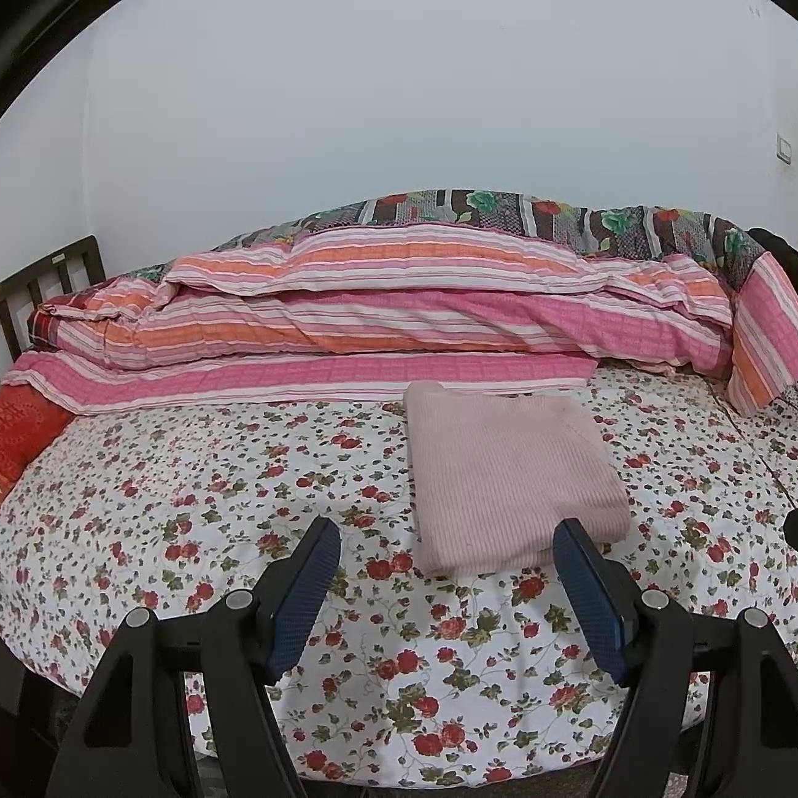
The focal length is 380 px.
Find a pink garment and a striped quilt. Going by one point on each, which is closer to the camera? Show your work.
Pink garment: pixel (514, 478), depth ≈ 36.0 cm
Striped quilt: pixel (390, 320), depth ≈ 56.2 cm
Compare the depths: 36.0 < 56.2
Answer: pink garment
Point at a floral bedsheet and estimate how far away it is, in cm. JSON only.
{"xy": [207, 490], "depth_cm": 37.6}
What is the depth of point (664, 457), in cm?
44.1
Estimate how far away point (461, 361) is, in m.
0.60
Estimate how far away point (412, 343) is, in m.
0.59
